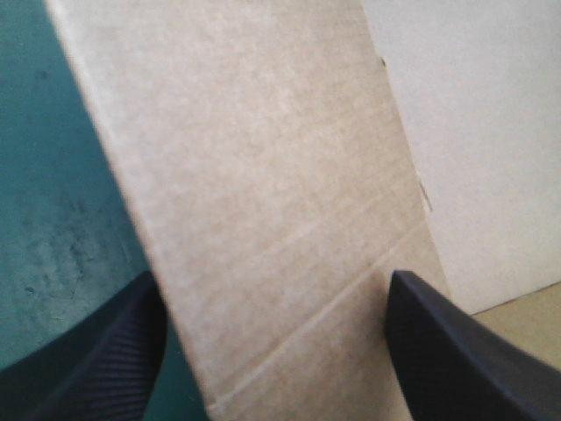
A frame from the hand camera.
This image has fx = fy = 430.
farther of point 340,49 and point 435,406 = Point 340,49
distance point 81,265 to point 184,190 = 13.0 centimetres
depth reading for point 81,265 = 19.3 centimetres
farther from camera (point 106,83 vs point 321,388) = Point 321,388
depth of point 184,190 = 8.6 centimetres
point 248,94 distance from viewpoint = 10.3 centimetres
